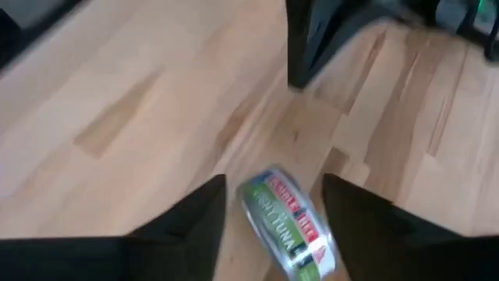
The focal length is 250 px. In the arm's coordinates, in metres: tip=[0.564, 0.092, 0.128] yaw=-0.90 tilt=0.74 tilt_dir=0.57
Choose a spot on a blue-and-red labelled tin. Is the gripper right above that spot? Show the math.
Blue-and-red labelled tin: pixel (291, 229)
Spot straight below the gripper: (253, 213)
Gap right in the image ≈ 0.017 m
Gap up in the image ≈ -0.016 m
Image right, in the arm's axes = (cos(yaw), sin(yaw)) = (cos(-0.90), sin(-0.90)) = (0.622, -0.783)
Image up, in the arm's axes = (-sin(yaw), cos(yaw)) = (0.783, 0.622)
Move = gap right × image right + gap up × image up = 0.017 × (0.622, -0.783) + (-0.016) × (0.783, 0.622) = (-0.002, -0.023) m
New position = tip + move = (0.564, 0.092) + (-0.002, -0.023) = (0.562, 0.069) m
Length of the move = √((-0.002)² + (-0.023)²) = 0.023 m
Lined up (within 0.02 m)? 0.023 ≥ 0.02, so no
